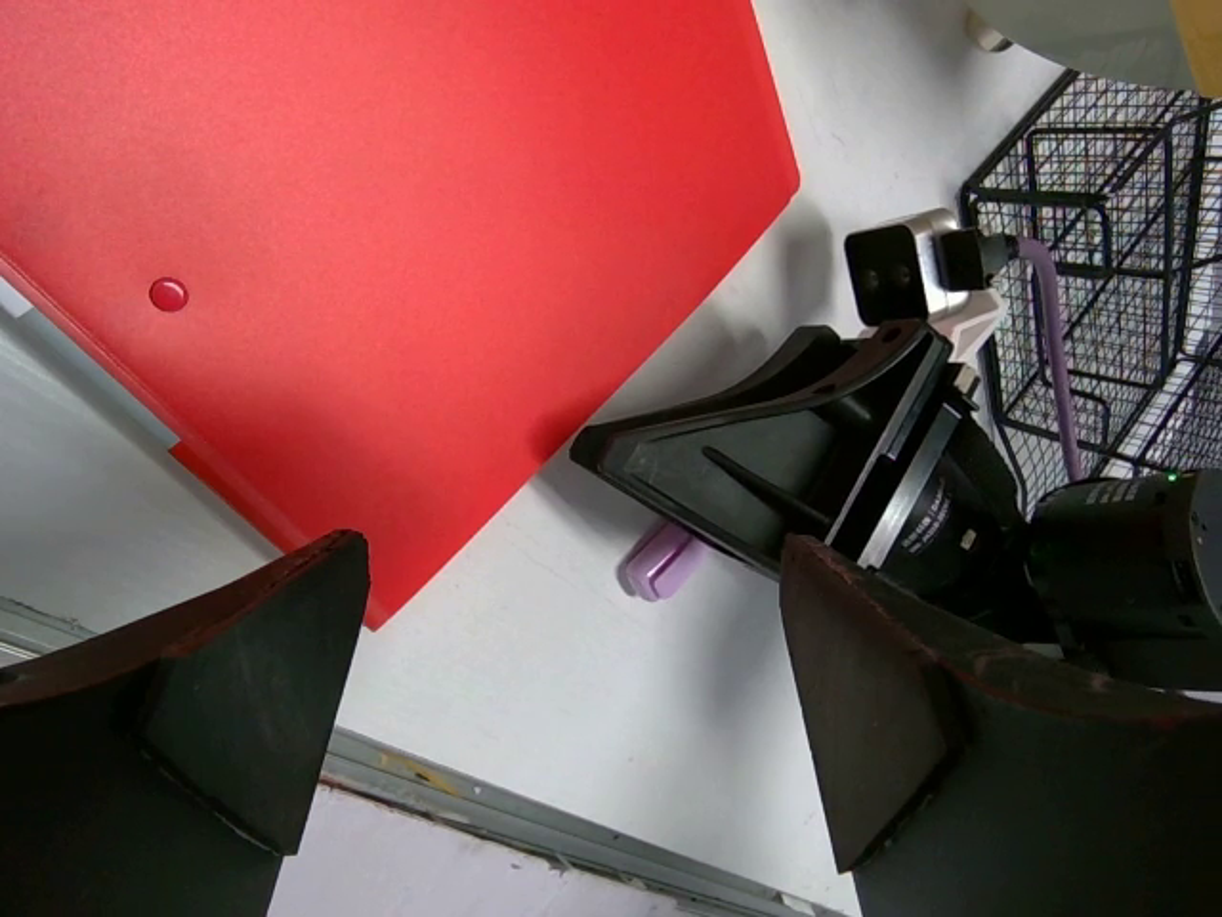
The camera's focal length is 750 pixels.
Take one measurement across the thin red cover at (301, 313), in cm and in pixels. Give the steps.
Physical span ≈ 20.1 cm
Edge pixels: (48, 313), (688, 313)
Span in pixels = 688 − 48 = 640 px
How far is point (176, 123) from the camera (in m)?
0.17
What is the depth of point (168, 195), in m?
0.17
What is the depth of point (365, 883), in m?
0.29
